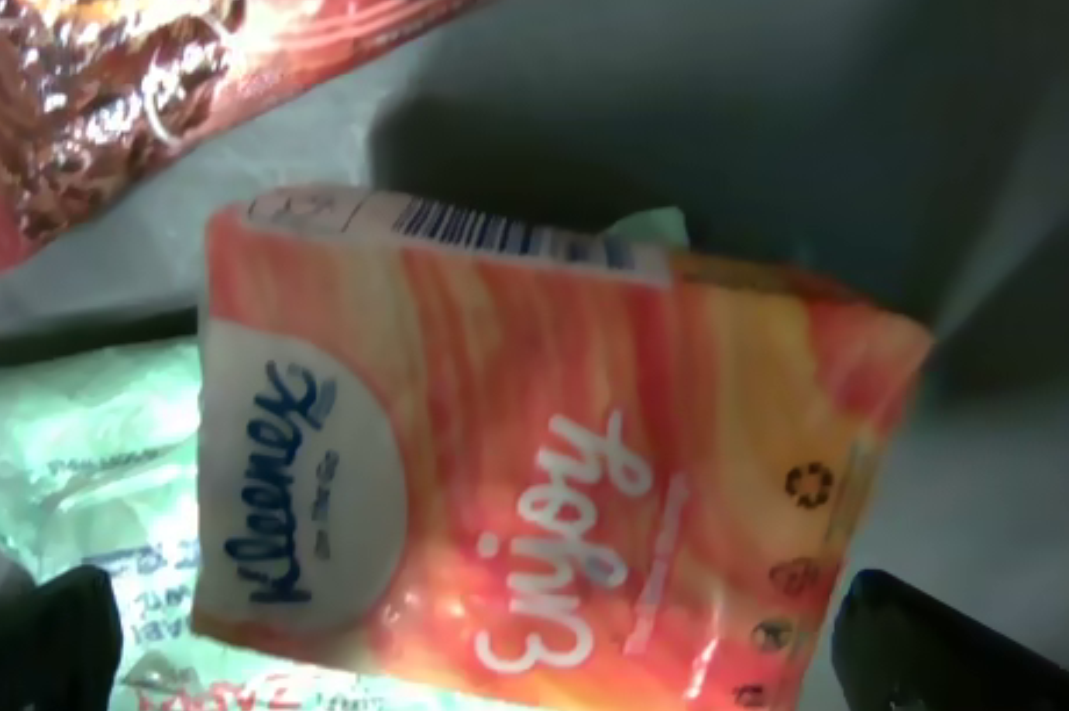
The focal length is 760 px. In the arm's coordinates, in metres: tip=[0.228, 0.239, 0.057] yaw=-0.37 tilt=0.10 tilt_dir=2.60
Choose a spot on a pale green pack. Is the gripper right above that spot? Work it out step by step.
Pale green pack: pixel (70, 484)
Going straight down, the gripper lands at: (463, 611)
Offset right in the picture ~ -0.068 m
Offset up in the picture ~ -0.003 m
Picture right, in the arm's axes = (cos(yaw), sin(yaw)) = (cos(-0.37), sin(-0.37)) = (0.932, -0.362)
Picture up, in the arm's axes = (-sin(yaw), cos(yaw)) = (0.362, 0.932)
Move = offset right * picture right + offset up * picture up = -0.068 * (0.932, -0.362) + (-0.003) * (0.362, 0.932) = (-0.064, 0.022) m
Goal = tip + move = (0.228, 0.239) + (-0.064, 0.022) = (0.164, 0.261) m
Length of the move = sqrt((-0.064)**2 + 0.022**2) = 0.068 m
Lined up (within 0.02 m)? 0.068 >= 0.02, so no
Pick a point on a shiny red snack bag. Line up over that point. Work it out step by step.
Shiny red snack bag: pixel (119, 66)
Going straight down, the gripper lands at: (463, 611)
Offset right in the picture ~ -0.047 m
Offset up in the picture ~ 0.062 m
Picture right, in the arm's axes = (cos(yaw), sin(yaw)) = (cos(-0.37), sin(-0.37)) = (0.932, -0.362)
Picture up, in the arm's axes = (-sin(yaw), cos(yaw)) = (0.362, 0.932)
Move = offset right * picture right + offset up * picture up = -0.047 * (0.932, -0.362) + 0.062 * (0.362, 0.932) = (-0.021, 0.075) m
Goal = tip + move = (0.228, 0.239) + (-0.021, 0.075) = (0.207, 0.314) m
Length of the move = sqrt((-0.021)**2 + 0.075**2) = 0.078 m
Lined up to begin with (within 0.02 m)? 0.078 >= 0.02, so no
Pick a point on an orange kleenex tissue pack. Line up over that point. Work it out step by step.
Orange kleenex tissue pack: pixel (533, 461)
Going straight down, the gripper lands at: (463, 611)
Offset right in the picture ~ 0.008 m
Offset up in the picture ~ 0.028 m
Picture right, in the arm's axes = (cos(yaw), sin(yaw)) = (cos(-0.37), sin(-0.37)) = (0.932, -0.362)
Picture up, in the arm's axes = (-sin(yaw), cos(yaw)) = (0.362, 0.932)
Move = offset right * picture right + offset up * picture up = 0.008 * (0.932, -0.362) + 0.028 * (0.362, 0.932) = (0.018, 0.023) m
Goal = tip + move = (0.228, 0.239) + (0.018, 0.023) = (0.246, 0.262) m
Length of the move = sqrt(0.018**2 + 0.023**2) = 0.029 m
Lined up to begin with (within 0.02 m)? 0.029 >= 0.02, so no
